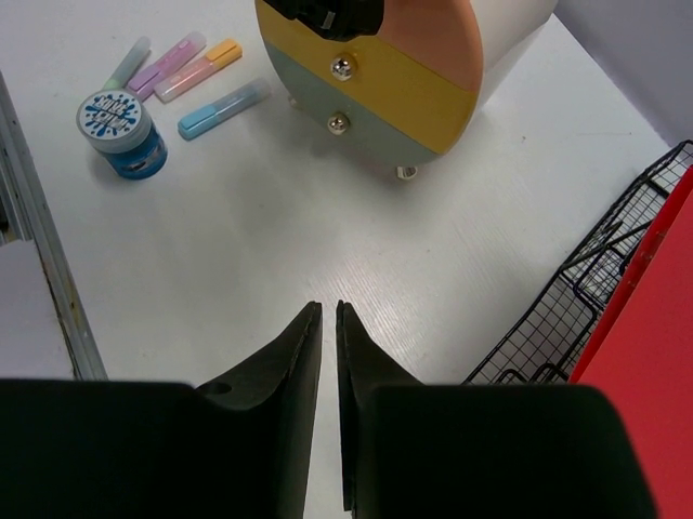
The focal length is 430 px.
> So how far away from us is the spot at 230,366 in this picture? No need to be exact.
~0.41 m.
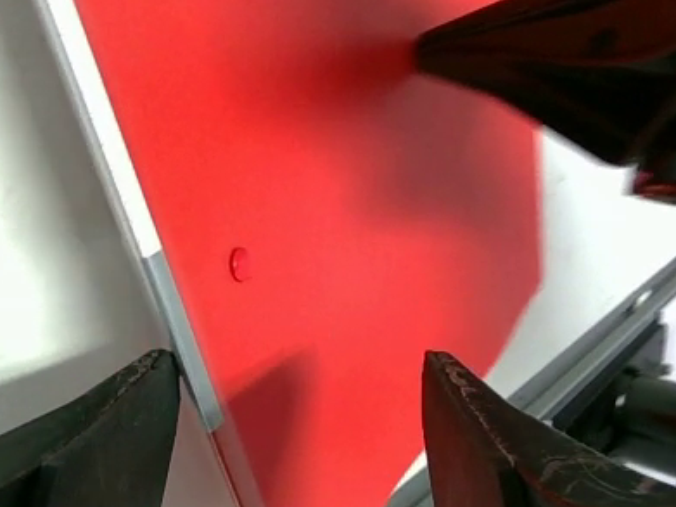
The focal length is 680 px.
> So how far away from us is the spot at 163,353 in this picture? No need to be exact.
~0.14 m.
